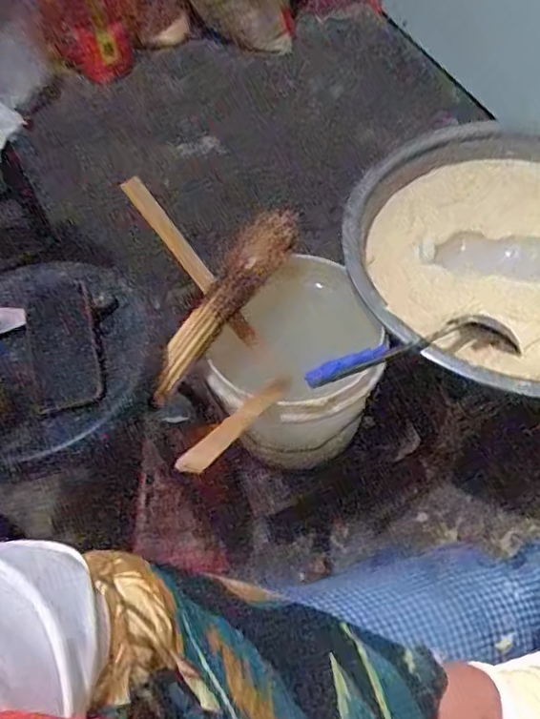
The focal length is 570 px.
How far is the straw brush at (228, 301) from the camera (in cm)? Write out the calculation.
Opposite edges: (296, 217), (156, 383)
Actual span across the view ≈ 29.6 cm
Span in pixels = √((296 − 156)² + (383 − 217)²) = 217 px
Depth = focal length × actual span ÷ span in pixels = 570 × 29.6 ÷ 217 = 77.8 cm
